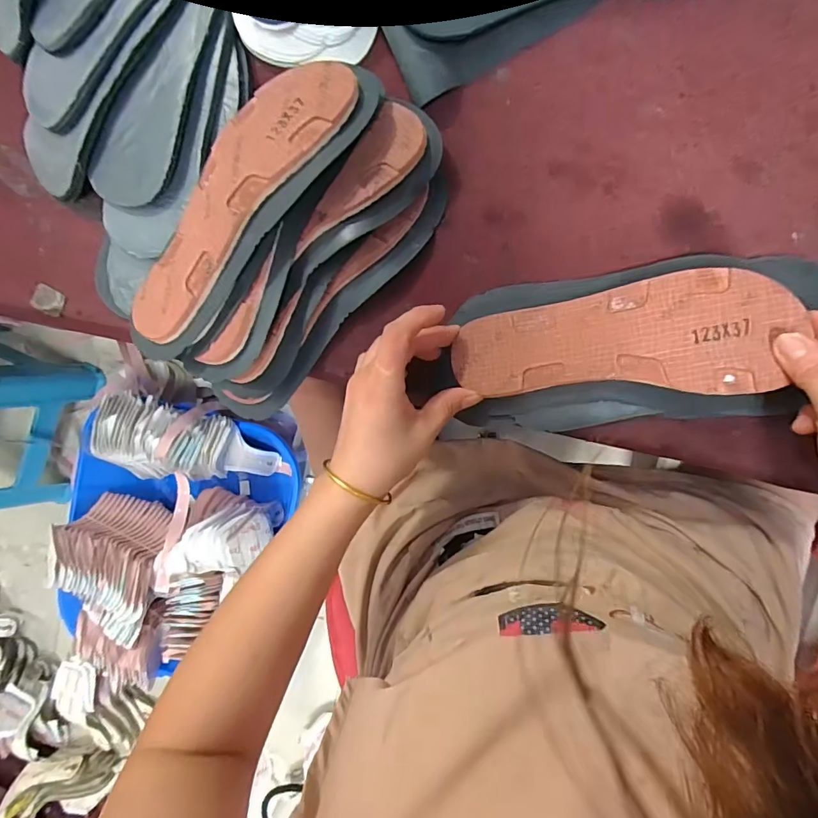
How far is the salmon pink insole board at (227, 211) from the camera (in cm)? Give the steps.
Edge pixels: (338, 62), (134, 329)
Actual span ≈ 23.6 cm
Span in pixels = √((338 - 134)² + (329 - 62)²) = 336 px
Focal length ≈ 460 px
Depth = focal length × actual span / span in pixels = 460 × 23.6 / 336 = 32.3 cm
